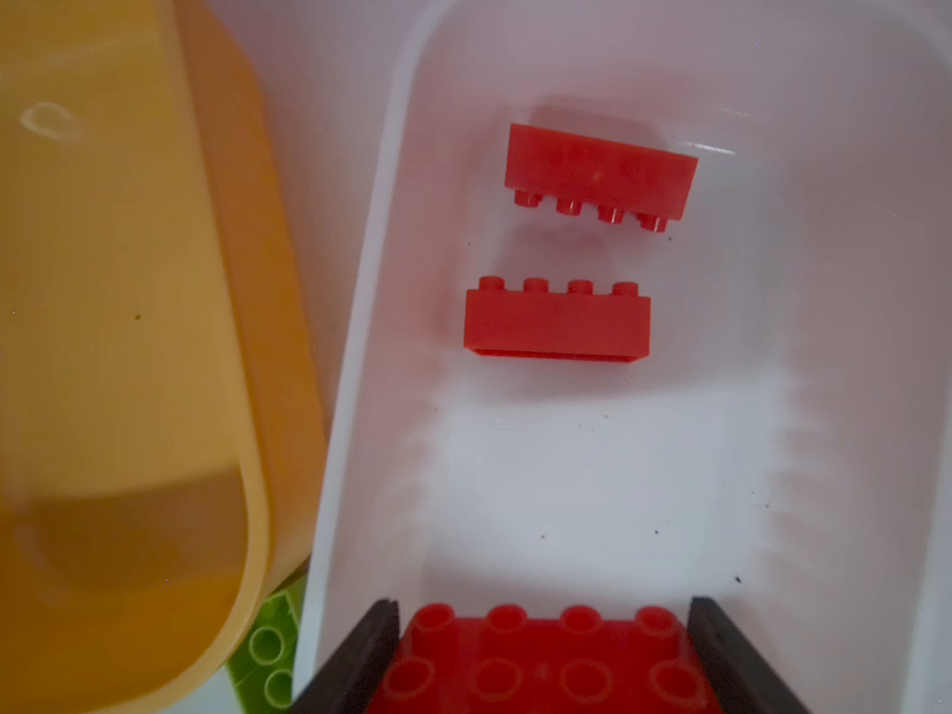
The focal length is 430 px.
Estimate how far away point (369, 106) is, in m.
0.182
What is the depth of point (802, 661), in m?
0.145
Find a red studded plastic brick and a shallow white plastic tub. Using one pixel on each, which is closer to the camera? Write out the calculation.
Red studded plastic brick: pixel (542, 695), depth ~ 7.5 cm
Shallow white plastic tub: pixel (932, 397), depth ~ 11.4 cm
Comparison: 7.5 < 11.4
Closer to the camera: red studded plastic brick
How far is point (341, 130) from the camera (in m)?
0.182
